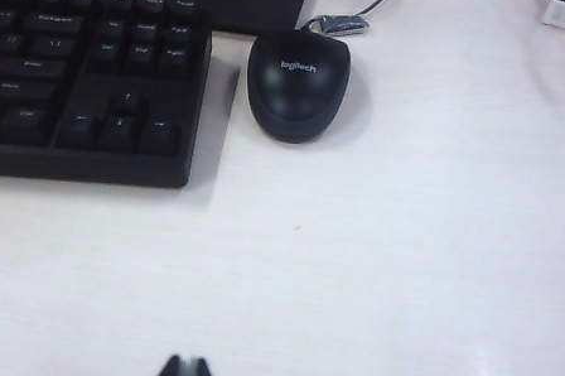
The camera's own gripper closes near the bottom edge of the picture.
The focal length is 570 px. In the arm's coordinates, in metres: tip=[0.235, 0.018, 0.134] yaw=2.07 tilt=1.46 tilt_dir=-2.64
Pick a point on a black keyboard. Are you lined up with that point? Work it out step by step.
Black keyboard: at (5, 72)
Where the gripper would land, going straight down: below the image
Gap right in the image ~ -0.111 m
Gap up in the image ~ 0.197 m
Image right, in the arm's axes = (cos(yaw), sin(yaw)) = (cos(2.07), sin(2.07)) = (-0.479, 0.878)
Image up, in the arm's axes = (-sin(yaw), cos(yaw)) = (-0.878, -0.479)
Move = gap right * image right + gap up * image up = -0.111 * (-0.479, 0.878) + 0.197 * (-0.878, -0.479) = (-0.120, -0.192) m
Goal = tip + move = (0.235, 0.018) + (-0.120, -0.192) = (0.115, -0.174) m
Length of the move = sqrt((-0.120)**2 + (-0.192)**2) = 0.226 m
Lined up (within 0.02 m)? 0.226 >= 0.02, so no
